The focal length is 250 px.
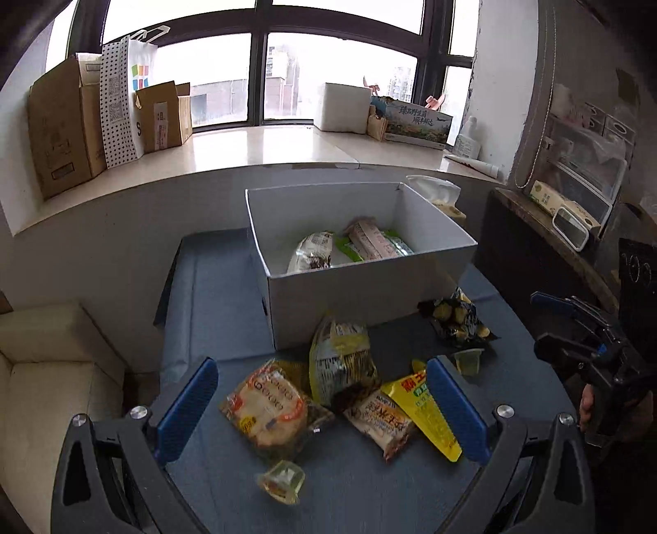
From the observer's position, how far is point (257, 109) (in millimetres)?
757

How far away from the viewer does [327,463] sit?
206 mm

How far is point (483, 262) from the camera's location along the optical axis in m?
0.875

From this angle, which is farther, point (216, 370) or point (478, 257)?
point (478, 257)

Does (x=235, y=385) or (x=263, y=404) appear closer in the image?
(x=263, y=404)

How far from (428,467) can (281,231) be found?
40.4 centimetres

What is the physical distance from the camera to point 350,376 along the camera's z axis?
9.02 inches

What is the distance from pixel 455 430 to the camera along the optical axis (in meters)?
0.073

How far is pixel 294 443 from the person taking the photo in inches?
7.90

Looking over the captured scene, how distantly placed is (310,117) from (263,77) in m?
0.264

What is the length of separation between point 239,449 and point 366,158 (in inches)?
22.82

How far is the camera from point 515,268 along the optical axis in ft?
3.379

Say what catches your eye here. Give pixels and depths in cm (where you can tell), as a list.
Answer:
- round cracker pack (269, 411): 21.3 cm
- white box (328, 300): 26.5 cm
- cream sofa (48, 369)
- paper bag (122, 102)
- dark cabinet (534, 246): 93.6 cm
- yellow-green bag (343, 361): 23.0 cm

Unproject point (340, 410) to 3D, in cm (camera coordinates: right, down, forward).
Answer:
(1.7, 13.5, 24.6)

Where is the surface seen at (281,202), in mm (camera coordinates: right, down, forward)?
(-68, -131, 384)

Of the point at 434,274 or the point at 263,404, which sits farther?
the point at 434,274

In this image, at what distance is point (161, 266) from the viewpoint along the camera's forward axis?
487 millimetres

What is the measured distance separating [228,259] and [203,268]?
0.156 ft
